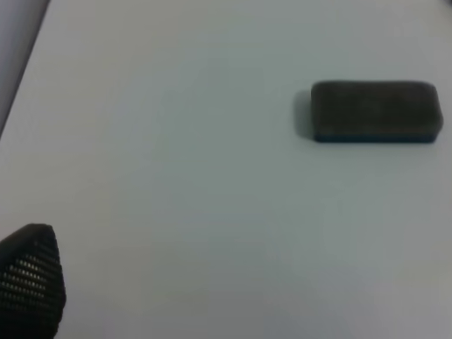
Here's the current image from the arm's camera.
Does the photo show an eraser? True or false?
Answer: True
